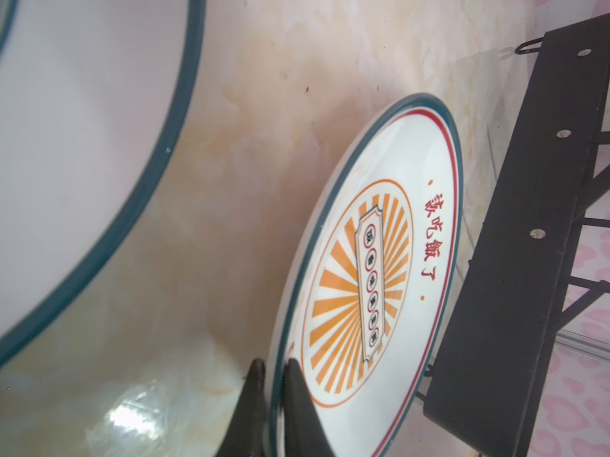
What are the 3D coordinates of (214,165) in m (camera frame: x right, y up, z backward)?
(-0.033, 0.021, -0.089)

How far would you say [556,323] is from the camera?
7.67 inches

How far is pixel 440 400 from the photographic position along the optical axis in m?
0.201

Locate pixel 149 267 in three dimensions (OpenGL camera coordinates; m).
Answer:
(-0.052, -0.012, -0.078)

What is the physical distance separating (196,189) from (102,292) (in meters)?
0.042

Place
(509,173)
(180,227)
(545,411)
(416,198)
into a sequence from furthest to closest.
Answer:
(545,411) > (509,173) > (416,198) > (180,227)

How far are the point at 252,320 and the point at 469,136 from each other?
266 mm

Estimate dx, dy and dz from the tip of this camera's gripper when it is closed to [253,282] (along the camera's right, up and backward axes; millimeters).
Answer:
(-10, 29, -17)

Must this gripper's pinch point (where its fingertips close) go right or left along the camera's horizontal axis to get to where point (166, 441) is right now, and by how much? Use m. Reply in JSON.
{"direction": "left", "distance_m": 0.040}

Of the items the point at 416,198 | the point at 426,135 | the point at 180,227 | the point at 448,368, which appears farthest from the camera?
the point at 448,368

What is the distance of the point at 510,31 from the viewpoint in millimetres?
308

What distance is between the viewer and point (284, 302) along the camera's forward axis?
0.077 m

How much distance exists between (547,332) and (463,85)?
18.9cm

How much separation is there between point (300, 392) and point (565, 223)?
246 millimetres

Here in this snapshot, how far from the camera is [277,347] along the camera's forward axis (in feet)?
0.254

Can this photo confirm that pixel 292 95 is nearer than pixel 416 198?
Yes

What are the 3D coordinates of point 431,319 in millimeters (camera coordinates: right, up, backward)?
(96, -67, -215)

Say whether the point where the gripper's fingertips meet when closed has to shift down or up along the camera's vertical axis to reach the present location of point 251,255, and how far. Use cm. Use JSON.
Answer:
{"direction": "up", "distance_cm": 4.0}

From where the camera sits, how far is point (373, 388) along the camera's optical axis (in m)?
0.179

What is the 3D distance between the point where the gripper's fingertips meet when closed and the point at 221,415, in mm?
38

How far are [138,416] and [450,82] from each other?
0.924 feet

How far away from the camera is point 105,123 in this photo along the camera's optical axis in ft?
0.190

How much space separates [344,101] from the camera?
13.5cm

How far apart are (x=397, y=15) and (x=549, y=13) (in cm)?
38.8

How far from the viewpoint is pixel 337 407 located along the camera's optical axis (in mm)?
153

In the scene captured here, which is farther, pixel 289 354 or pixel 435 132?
pixel 435 132
